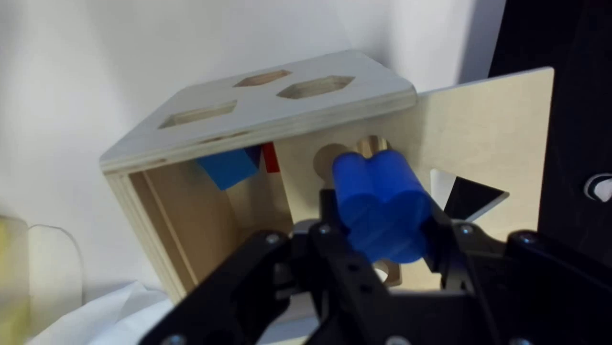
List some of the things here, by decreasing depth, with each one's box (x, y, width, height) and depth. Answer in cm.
1. blue block: [197, 145, 64, 45], 22.6 cm
2. wooden shape sorter box: [100, 51, 453, 251], 17.0 cm
3. blue block: [332, 150, 99, 113], 14.0 cm

